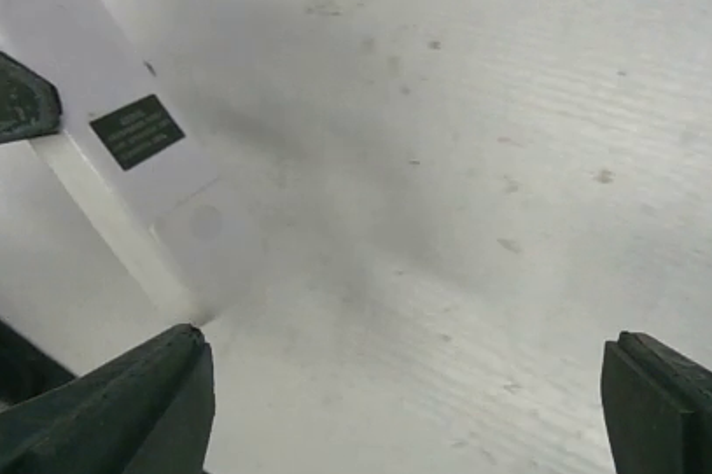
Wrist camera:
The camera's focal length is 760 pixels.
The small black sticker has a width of 1.7cm.
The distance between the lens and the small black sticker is 23.3cm.
